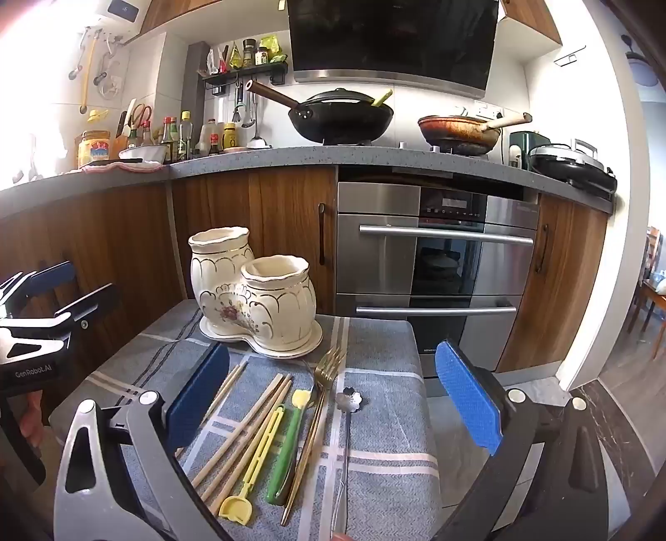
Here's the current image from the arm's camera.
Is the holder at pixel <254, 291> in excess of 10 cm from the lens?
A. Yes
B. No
A
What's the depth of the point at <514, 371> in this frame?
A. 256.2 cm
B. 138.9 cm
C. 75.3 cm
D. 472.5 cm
C
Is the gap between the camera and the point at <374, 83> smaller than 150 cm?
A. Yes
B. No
A
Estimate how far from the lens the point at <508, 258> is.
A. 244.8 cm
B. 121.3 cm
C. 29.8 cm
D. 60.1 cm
D
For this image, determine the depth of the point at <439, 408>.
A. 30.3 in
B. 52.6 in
A
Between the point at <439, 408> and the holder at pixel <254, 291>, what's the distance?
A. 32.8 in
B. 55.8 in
A
